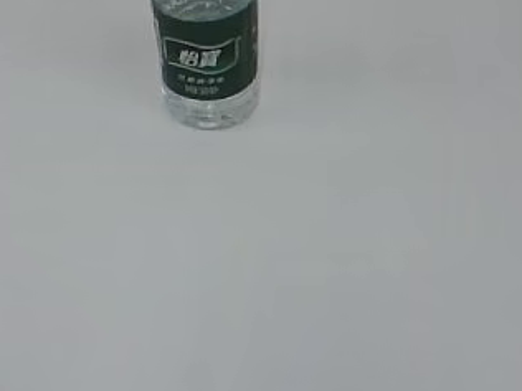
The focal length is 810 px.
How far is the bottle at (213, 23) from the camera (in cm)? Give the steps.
Physical span ~ 5.5 cm
Edges: (156, 25), (257, 23)
Span in pixels = sqrt((257 - 156)**2 + (25 - 23)**2) = 101 px
Depth = focal length * physical span / span in pixels = 810 * 5.5 / 101 = 44.1 cm
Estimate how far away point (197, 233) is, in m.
0.440
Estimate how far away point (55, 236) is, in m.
0.439
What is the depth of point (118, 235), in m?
0.440
